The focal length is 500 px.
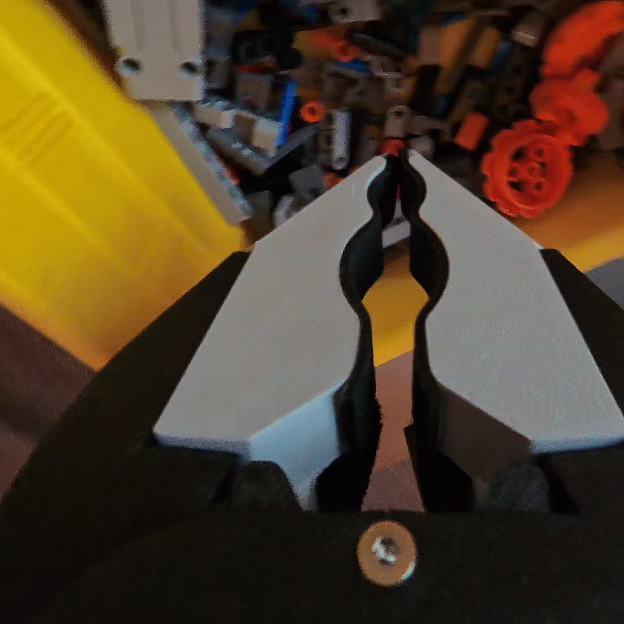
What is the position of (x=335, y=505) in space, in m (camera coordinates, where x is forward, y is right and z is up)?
(0.242, 0.014, -0.078)

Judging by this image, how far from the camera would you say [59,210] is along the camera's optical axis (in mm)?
132

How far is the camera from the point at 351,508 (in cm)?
26.4

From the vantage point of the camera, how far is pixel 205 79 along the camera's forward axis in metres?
0.165

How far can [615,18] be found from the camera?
138 mm

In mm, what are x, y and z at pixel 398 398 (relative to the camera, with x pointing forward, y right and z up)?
(323, 56, -49)

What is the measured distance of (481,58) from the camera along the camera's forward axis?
0.171 metres

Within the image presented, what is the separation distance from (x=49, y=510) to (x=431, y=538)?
0.144ft

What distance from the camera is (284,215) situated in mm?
194

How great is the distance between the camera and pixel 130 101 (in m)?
0.162

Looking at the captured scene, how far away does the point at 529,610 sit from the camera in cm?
5.0

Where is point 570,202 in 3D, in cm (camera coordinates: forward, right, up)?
(19.2, 10.9, 4.6)

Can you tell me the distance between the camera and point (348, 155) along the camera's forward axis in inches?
7.59
